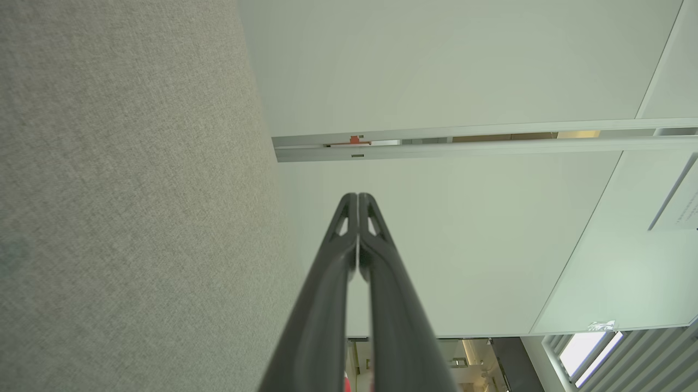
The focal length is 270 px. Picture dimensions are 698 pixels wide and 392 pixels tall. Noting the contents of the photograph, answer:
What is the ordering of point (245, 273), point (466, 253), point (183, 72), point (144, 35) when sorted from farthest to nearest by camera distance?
point (466, 253) → point (245, 273) → point (183, 72) → point (144, 35)

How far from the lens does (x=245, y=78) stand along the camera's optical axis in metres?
0.33

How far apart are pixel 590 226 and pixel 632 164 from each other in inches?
9.34

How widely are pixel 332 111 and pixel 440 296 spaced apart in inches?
33.60

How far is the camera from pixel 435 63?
623 millimetres

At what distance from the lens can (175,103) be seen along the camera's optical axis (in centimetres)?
20.2

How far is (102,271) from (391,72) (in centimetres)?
64.0

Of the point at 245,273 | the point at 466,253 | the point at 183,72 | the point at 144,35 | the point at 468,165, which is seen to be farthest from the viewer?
the point at 466,253

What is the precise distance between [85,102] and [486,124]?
762 millimetres

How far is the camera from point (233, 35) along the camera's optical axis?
0.993 ft

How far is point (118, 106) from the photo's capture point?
0.15 m

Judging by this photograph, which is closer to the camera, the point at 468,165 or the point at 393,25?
the point at 393,25

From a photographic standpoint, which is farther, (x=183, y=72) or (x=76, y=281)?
(x=183, y=72)

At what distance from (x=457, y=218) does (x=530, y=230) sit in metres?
0.26

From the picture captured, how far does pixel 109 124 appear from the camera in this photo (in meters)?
0.15

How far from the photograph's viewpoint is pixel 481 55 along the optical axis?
23.97 inches

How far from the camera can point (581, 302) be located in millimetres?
1091

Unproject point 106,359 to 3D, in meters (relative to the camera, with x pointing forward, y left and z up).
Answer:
(0.143, 0.138, -0.099)

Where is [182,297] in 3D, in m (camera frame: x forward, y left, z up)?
(0.202, 0.128, -0.086)

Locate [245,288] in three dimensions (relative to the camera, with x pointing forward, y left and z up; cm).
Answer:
(29.7, 11.6, -11.4)

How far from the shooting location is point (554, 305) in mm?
1100

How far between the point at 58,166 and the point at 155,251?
0.08 meters

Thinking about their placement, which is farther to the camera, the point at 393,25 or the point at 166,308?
the point at 393,25
